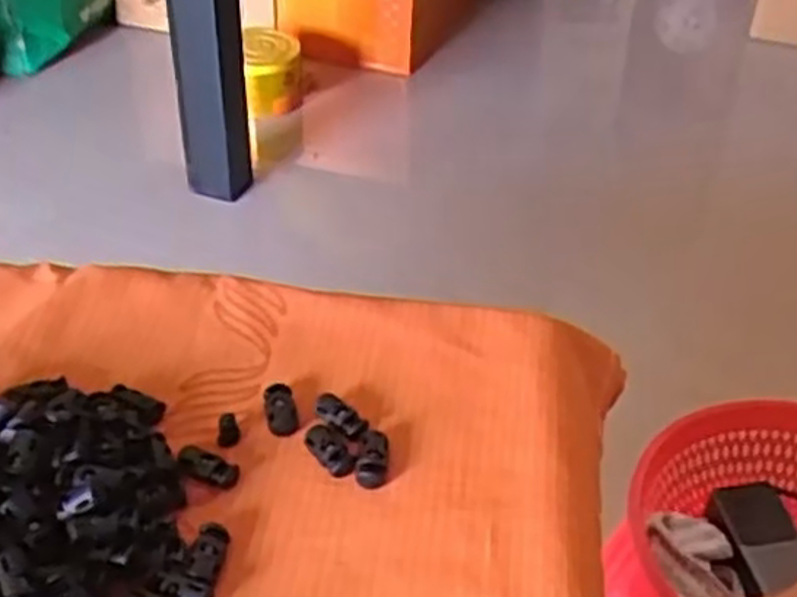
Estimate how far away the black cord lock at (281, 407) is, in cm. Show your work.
Endpoints: (276, 383), (286, 437)
Real size ≈ 2.6 cm
Size in the image = √((286 - 276)² + (437 - 383)²) = 55 px
Focal length ≈ 1020 px
Depth = focal length × real size / size in the image = 1020 × 2.6 / 55 = 48.2 cm
